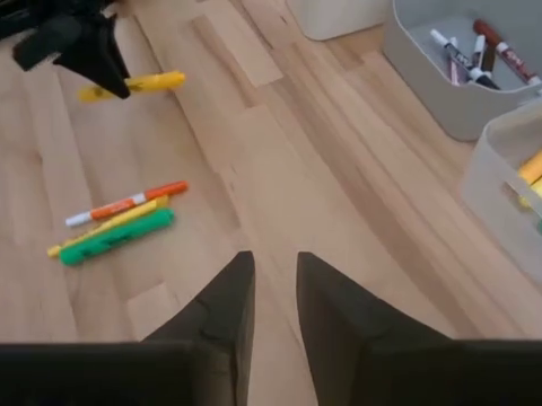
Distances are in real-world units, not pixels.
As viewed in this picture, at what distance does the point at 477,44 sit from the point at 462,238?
0.25 metres

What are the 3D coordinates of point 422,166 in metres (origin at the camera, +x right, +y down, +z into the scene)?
(0.157, -0.038, 0.393)

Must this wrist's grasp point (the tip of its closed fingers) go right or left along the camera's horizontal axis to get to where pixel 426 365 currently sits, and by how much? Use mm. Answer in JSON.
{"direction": "right", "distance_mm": 18}

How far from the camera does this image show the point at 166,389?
0.114ft

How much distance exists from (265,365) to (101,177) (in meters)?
0.27

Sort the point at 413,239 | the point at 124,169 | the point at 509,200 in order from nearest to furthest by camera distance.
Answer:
1. the point at 509,200
2. the point at 413,239
3. the point at 124,169

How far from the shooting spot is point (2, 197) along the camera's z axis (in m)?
0.40

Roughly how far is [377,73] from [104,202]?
0.36 metres

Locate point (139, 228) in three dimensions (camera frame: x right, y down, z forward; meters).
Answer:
(-0.133, 0.026, 0.361)

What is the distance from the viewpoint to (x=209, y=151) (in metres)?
0.42

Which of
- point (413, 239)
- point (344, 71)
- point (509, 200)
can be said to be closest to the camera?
point (509, 200)

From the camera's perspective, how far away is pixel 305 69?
0.47 m

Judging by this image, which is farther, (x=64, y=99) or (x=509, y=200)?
(x=64, y=99)

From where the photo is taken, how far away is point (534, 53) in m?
0.43

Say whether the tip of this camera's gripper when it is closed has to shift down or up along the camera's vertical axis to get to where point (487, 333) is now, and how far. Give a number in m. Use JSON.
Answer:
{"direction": "down", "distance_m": 0.089}

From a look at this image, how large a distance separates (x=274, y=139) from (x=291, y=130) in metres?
0.02

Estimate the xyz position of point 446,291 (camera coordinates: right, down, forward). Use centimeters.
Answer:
(15.3, 7.8, 33.2)

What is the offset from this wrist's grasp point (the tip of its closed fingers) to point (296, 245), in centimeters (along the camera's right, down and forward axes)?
(2.2, 2.2, 24.9)

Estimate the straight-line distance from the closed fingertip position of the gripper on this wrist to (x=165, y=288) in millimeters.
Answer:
264

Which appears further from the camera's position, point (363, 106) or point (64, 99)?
point (64, 99)

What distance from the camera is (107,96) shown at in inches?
15.62

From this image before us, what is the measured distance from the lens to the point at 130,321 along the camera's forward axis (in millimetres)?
331

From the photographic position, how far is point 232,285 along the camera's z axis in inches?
3.13

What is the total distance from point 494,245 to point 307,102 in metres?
0.24

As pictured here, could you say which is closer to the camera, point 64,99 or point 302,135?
point 302,135

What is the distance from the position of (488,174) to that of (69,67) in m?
0.40

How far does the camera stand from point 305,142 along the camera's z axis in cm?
41.6
